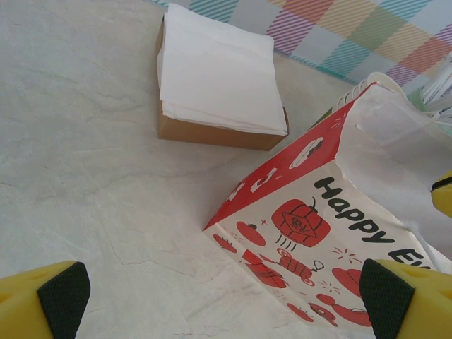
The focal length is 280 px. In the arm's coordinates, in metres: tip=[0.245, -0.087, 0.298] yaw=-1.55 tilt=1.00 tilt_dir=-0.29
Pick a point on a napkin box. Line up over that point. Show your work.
Napkin box: at (171, 128)
Spot straight below the gripper: (119, 301)
Error right in the picture ≈ 0.034 m
Error up in the picture ≈ 0.224 m
Picture right, in the arm's axes = (cos(yaw), sin(yaw)) = (cos(-1.55), sin(-1.55)) = (0.021, -1.000)
Picture up, in the arm's axes = (-sin(yaw), cos(yaw)) = (1.000, 0.021)
Move = error right · picture right + error up · picture up = 0.034 · (0.021, -1.000) + 0.224 · (1.000, 0.021) = (0.225, -0.029) m
Goal = tip + move = (0.245, -0.087) + (0.225, -0.029) = (0.470, -0.116) m
Length of the move = √(0.225² + (-0.029)²) = 0.227 m
Lined up already (within 0.02 m)? 0.227 ≥ 0.02, so no
